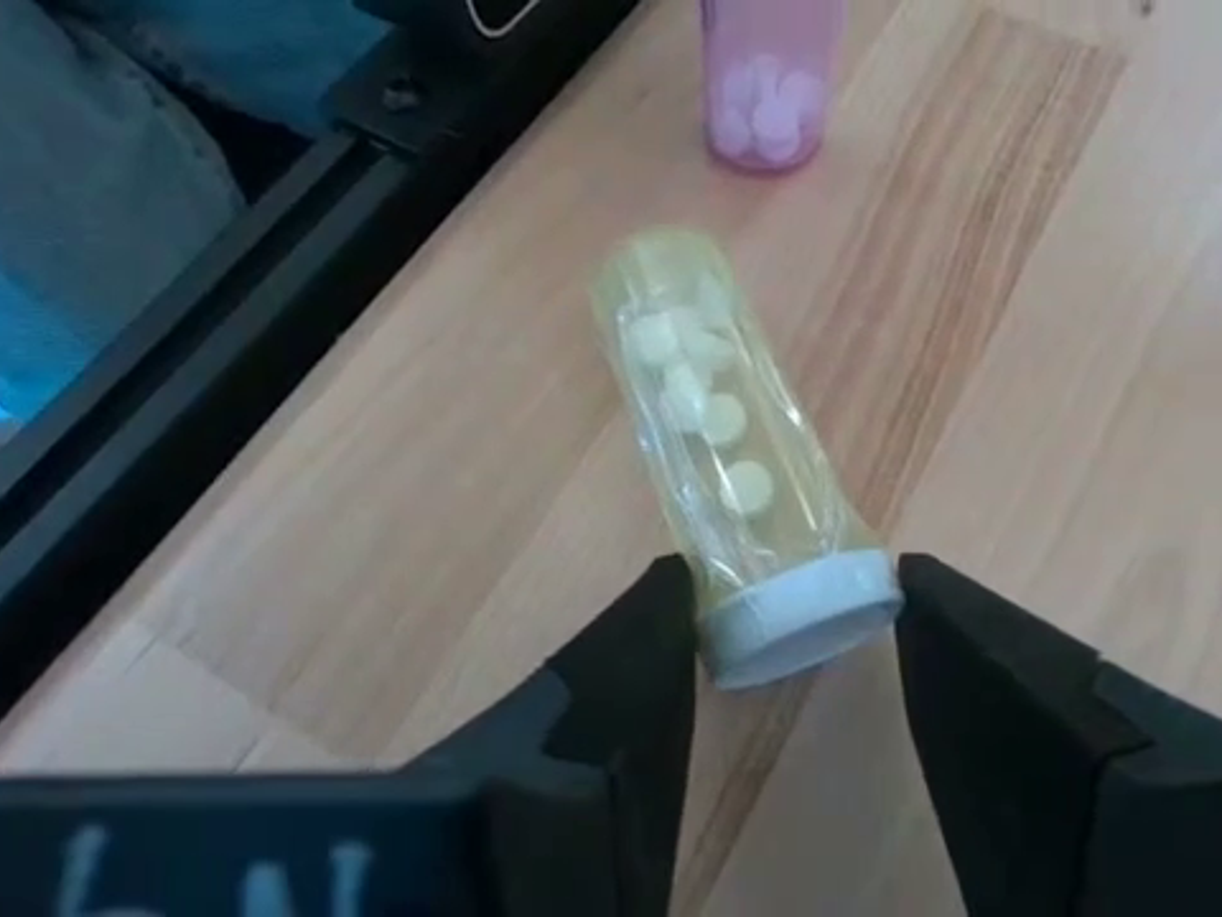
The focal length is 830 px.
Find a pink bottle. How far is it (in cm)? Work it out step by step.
Location: (770, 72)
Endpoints: (703, 86), (828, 86)
Span in pixels = 828 - 703 = 125 px
Actual span ~ 2.1 cm
Depth = focal length * actual span / span in pixels = 830 * 2.1 / 125 = 13.9 cm
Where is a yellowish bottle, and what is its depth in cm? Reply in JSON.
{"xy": [734, 490], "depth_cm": 10.7}
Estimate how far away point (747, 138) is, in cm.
14.7
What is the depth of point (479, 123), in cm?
15.7
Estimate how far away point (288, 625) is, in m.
0.121
